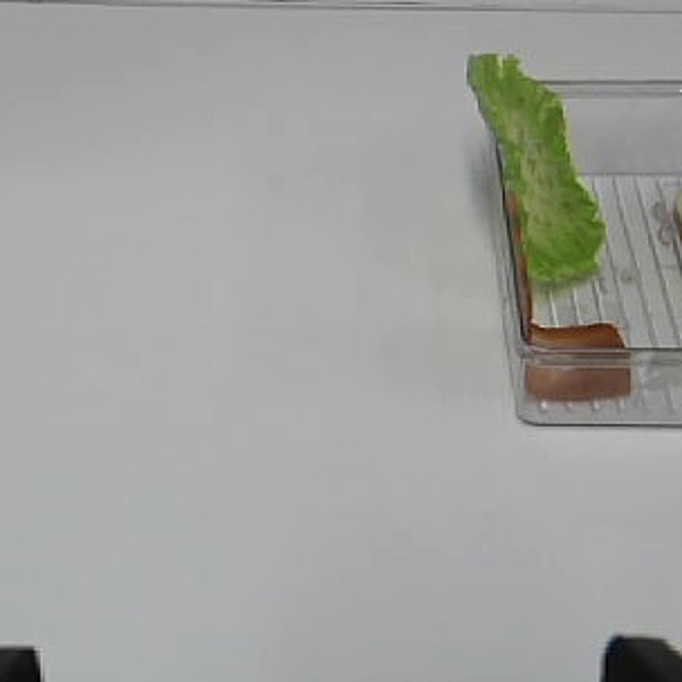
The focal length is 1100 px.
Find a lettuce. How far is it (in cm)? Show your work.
Location: (561, 229)
Edges: (506, 58), (576, 280)
Size in the image = sqrt((576 - 506)^2 + (280 - 58)^2) = 233 px
Physical size: about 10.8 cm
Distance = focal length * physical size / size in the image = 1100 * 10.8 / 233 = 51.0 cm
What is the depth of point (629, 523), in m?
0.439
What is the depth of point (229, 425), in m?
0.472
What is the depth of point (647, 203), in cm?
56.9
